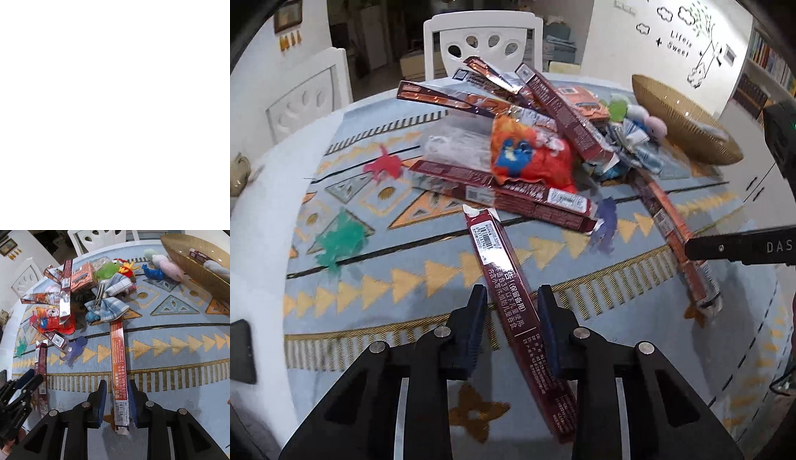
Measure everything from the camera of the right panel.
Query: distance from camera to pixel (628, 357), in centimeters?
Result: 6.4 centimeters
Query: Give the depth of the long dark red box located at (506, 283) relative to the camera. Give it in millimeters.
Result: 138 millimeters
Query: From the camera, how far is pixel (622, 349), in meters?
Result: 0.069 meters
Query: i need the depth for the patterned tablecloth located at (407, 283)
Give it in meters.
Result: 0.139 meters
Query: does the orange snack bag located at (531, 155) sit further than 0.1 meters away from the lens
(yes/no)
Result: Yes
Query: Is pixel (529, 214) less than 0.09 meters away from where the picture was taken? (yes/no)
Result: No
